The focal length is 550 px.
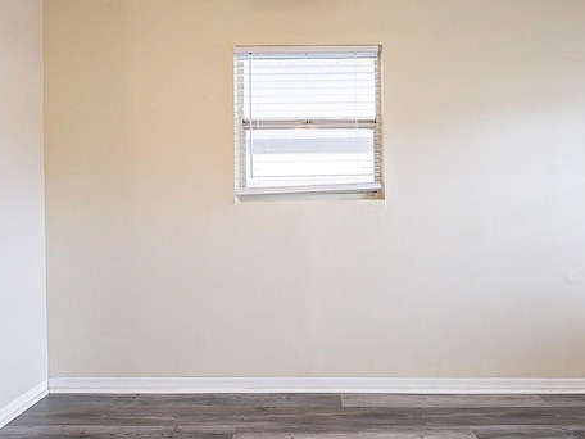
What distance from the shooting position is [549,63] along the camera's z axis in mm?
3148

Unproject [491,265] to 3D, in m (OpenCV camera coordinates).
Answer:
(1.15, 0.26, 3.17)

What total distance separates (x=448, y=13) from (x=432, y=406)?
2209mm

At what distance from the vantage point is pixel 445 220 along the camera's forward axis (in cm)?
317

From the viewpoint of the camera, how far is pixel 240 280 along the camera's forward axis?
320cm

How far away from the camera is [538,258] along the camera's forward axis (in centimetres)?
317

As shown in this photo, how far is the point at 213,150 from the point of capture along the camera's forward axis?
3.18 m

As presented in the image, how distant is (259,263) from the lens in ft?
10.5

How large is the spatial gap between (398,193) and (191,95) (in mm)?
1330

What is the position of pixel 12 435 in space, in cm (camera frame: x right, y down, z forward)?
(-133, 102, 264)

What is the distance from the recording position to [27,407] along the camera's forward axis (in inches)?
117

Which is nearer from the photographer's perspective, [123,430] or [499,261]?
[123,430]

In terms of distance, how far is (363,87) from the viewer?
10.6 ft

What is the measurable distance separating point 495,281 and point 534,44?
1.40m

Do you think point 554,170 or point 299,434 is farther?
point 554,170

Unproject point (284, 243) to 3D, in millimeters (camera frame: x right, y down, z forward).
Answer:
(-48, 137, 3194)

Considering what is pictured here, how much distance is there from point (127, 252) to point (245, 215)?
726mm

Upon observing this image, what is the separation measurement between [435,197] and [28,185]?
90.5 inches

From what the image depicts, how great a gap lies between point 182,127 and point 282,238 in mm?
869

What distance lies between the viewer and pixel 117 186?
3207mm

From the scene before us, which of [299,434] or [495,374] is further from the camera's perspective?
[495,374]
